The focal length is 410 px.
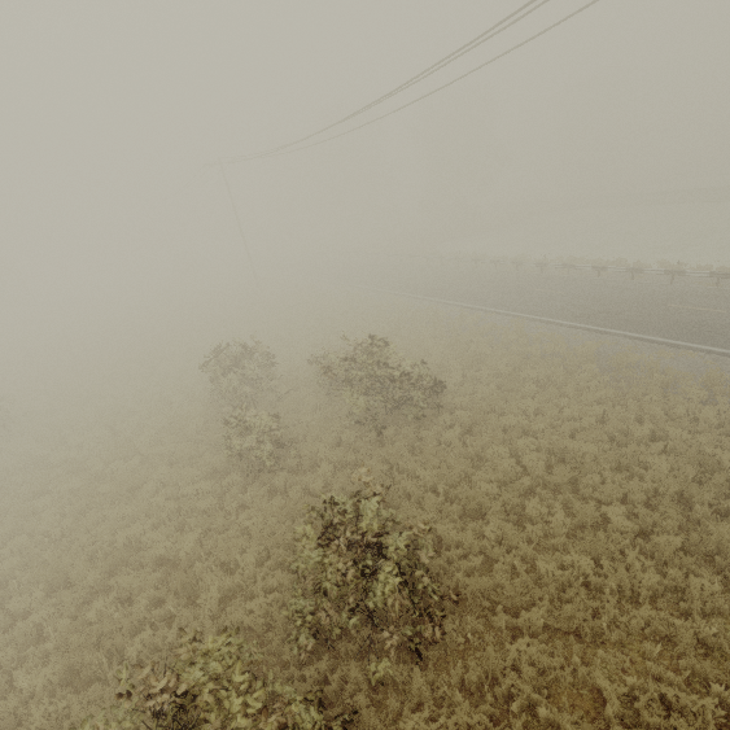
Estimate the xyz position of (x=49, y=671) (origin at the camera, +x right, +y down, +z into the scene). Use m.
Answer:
(-6.23, 6.04, 8.71)

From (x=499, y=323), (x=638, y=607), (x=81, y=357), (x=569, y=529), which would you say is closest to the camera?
(x=638, y=607)

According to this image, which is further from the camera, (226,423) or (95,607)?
(226,423)

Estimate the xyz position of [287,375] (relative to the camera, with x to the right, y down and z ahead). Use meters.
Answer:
(-3.80, 0.46, 20.67)

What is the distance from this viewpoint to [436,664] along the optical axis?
773cm

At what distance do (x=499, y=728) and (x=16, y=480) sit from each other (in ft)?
58.7

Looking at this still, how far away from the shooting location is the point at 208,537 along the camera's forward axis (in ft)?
38.1

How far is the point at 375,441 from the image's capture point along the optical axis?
14.2 m

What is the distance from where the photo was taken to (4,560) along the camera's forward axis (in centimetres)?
1181

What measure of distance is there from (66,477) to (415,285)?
2345cm

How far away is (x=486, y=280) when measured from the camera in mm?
28354

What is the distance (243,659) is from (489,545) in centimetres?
554

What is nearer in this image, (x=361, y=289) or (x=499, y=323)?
(x=499, y=323)

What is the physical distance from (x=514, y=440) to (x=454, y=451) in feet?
5.86

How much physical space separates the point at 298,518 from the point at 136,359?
21365 millimetres

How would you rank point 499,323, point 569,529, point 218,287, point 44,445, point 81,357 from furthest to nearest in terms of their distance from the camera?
point 218,287 > point 81,357 > point 499,323 > point 44,445 > point 569,529

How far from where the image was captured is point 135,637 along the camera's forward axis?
920cm

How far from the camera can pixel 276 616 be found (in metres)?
8.60

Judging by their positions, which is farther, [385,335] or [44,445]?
[385,335]

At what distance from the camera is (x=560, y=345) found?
16.8 metres
